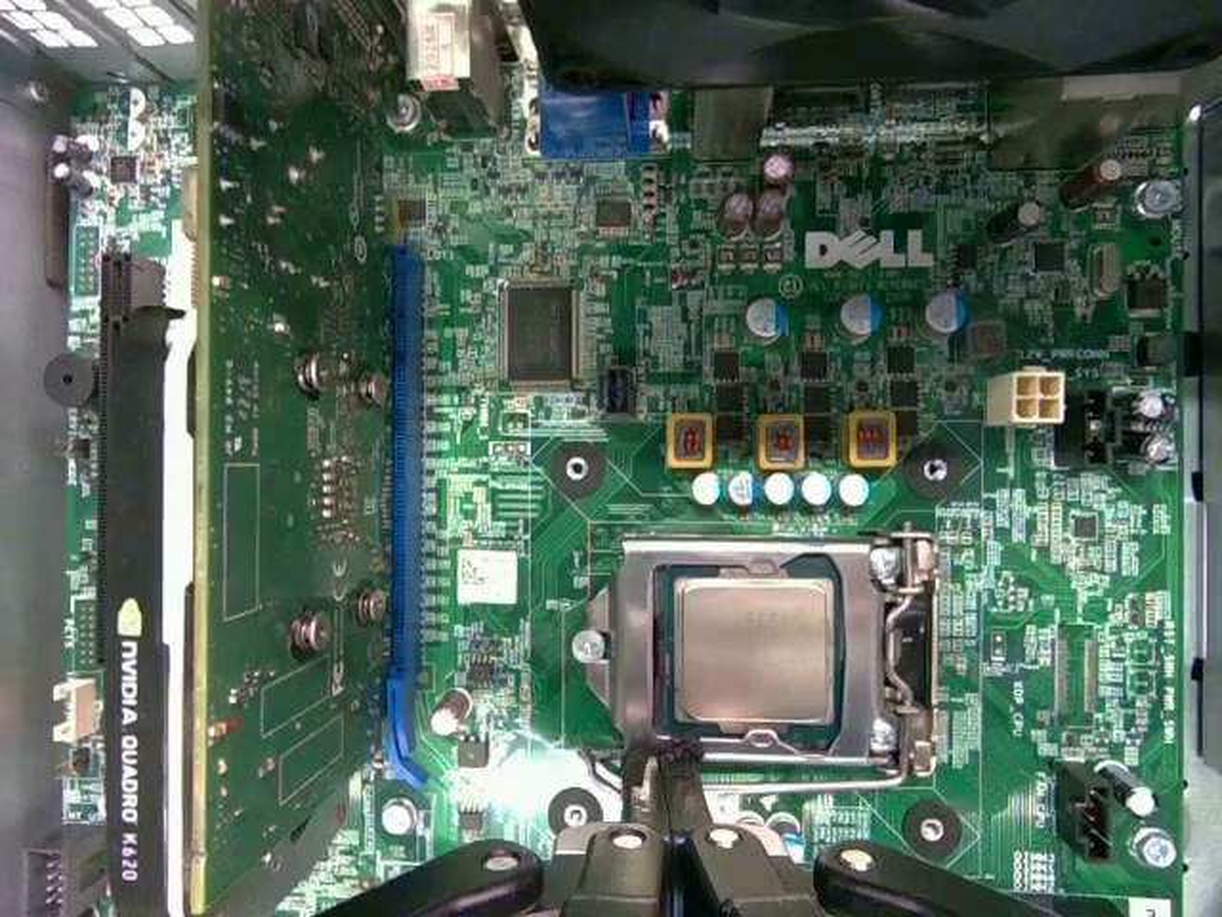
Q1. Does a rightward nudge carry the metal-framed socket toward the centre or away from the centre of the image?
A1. Away from the centre.

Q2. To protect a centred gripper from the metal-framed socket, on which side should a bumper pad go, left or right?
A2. Right.

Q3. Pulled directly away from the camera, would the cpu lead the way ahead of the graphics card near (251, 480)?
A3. Yes.

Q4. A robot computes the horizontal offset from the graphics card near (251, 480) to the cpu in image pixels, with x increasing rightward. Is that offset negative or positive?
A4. Positive.

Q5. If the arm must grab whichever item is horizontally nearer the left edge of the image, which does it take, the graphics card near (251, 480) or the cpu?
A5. The graphics card.

